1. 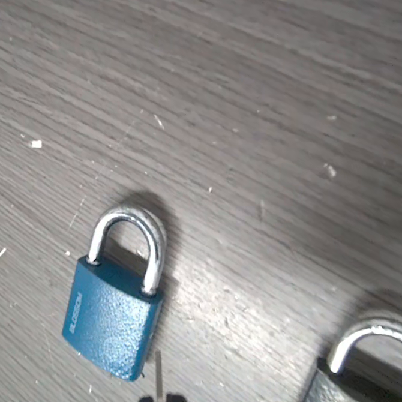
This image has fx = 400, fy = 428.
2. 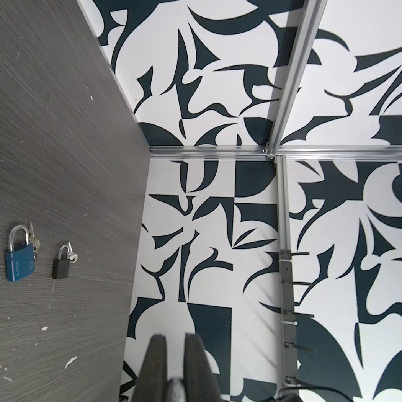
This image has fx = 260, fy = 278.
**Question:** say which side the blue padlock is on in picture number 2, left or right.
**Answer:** left

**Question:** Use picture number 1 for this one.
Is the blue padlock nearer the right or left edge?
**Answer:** left

